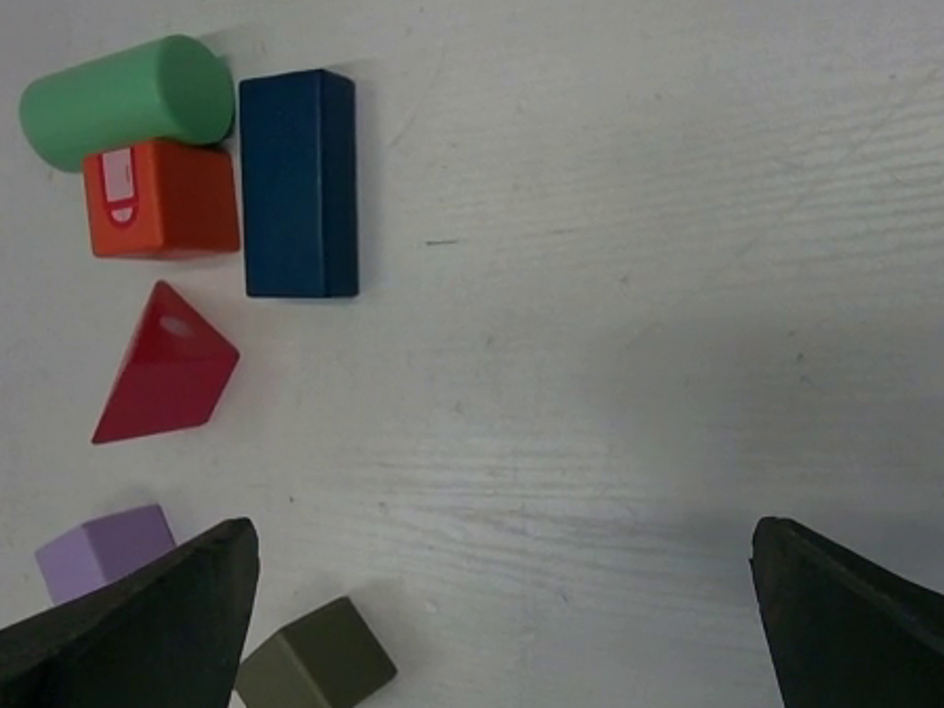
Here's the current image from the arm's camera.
Distance from the claw tips to the green roller @ (167, 89) is estimated at 6 inches.
